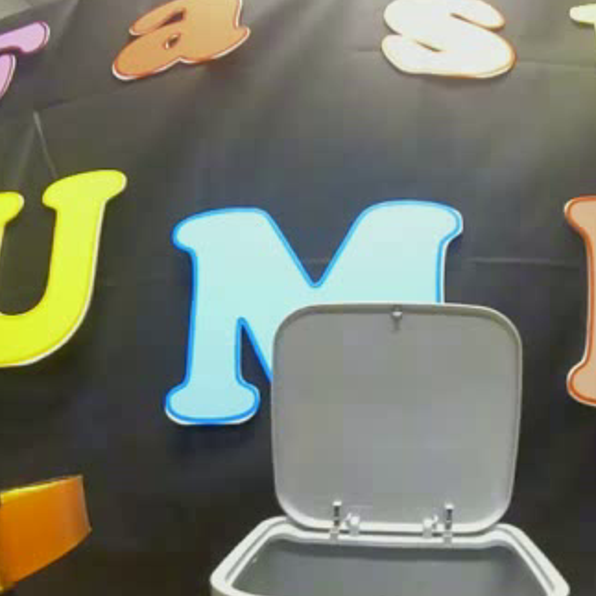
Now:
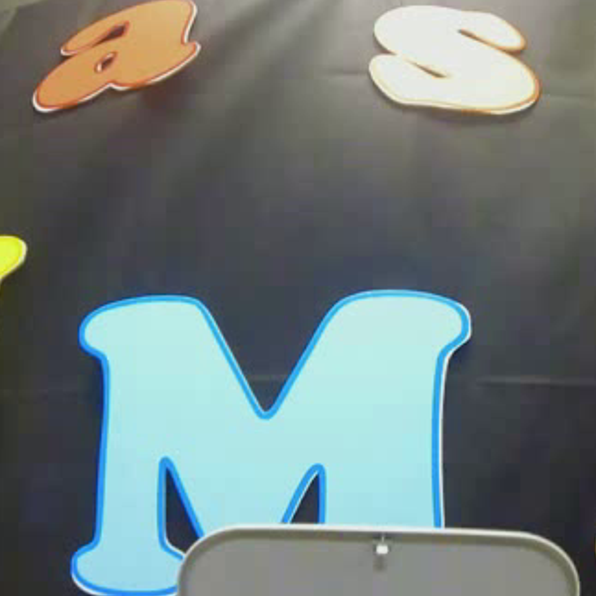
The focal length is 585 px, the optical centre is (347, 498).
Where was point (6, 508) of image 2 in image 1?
[109, 365]
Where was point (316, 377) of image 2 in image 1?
[351, 259]
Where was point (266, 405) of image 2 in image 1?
[315, 279]
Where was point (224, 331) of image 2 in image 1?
[283, 230]
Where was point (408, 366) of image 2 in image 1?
[418, 251]
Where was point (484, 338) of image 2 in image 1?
[473, 232]
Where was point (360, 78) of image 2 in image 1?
[375, 53]
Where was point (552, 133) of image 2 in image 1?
[525, 90]
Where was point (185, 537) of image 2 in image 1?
[256, 375]
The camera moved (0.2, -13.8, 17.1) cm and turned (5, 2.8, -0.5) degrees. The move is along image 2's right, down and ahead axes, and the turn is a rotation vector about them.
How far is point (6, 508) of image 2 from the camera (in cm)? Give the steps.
Match in image 1: (109, 365)
Lens distortion: too large to triangulate
Estimated depth ≈ 49.1 cm
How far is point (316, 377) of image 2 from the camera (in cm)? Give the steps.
Match in image 1: (351, 259)
Lens distortion: too large to triangulate
Estimated depth ≈ 46.3 cm
